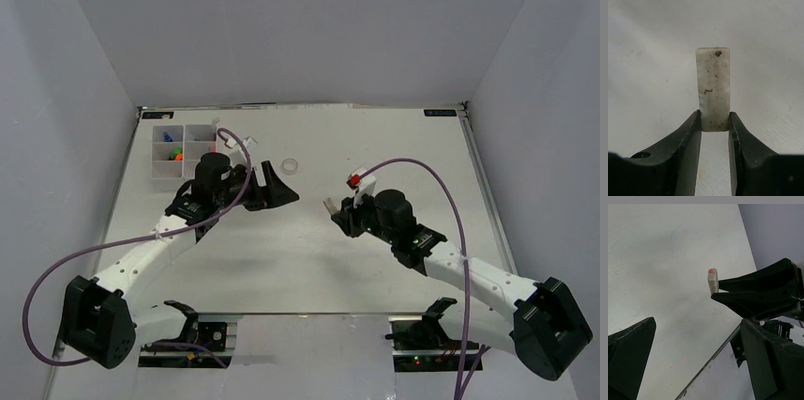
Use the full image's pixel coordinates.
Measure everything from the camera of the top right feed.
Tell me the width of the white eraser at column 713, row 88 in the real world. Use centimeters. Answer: I'd put it at 2.0cm.
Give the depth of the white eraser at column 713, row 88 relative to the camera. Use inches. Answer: That's 5.2in.
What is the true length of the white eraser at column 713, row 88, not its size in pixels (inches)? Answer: I'd guess 2.2in.
